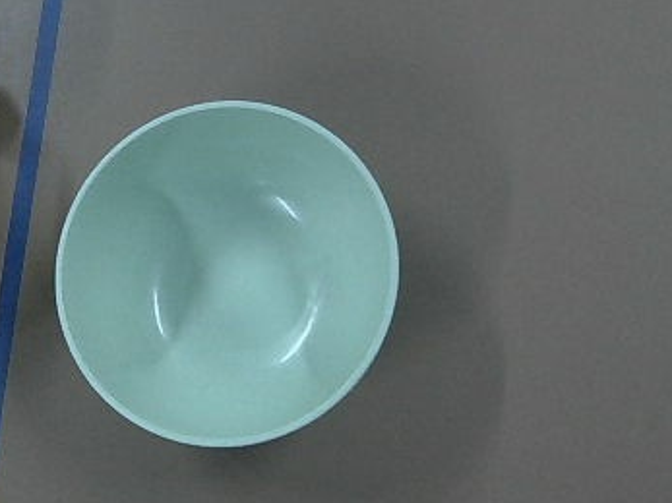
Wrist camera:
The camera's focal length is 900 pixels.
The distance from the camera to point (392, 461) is 377 mm.
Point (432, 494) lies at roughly 374 mm from the camera.
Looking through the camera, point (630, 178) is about 392 mm away.
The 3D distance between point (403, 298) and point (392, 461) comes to 68 mm.
